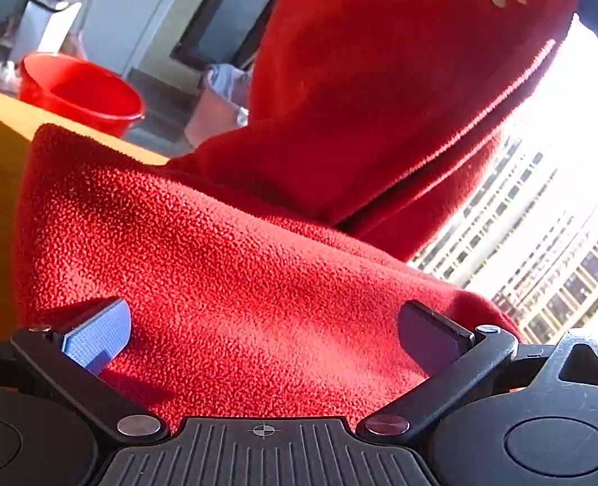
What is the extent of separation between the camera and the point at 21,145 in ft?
0.76

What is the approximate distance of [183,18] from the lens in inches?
80.32

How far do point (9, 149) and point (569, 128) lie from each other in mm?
1286

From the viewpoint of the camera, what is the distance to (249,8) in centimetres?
210.3

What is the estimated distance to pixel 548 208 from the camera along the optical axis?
1.03 m

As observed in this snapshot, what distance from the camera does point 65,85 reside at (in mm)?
997

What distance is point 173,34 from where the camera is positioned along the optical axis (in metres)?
2.08

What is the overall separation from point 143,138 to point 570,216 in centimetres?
160.3

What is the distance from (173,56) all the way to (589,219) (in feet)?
7.17

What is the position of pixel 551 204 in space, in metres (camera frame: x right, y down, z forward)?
(0.712, -0.089, 1.028)

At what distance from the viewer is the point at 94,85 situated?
40.27 inches

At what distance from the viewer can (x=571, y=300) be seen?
0.93 m

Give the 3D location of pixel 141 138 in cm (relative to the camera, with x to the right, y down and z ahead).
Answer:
(-66.3, -43.1, 164.9)

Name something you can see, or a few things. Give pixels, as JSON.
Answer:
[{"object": "red bucket", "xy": [81, 94]}]

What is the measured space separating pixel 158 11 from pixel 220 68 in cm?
51.3
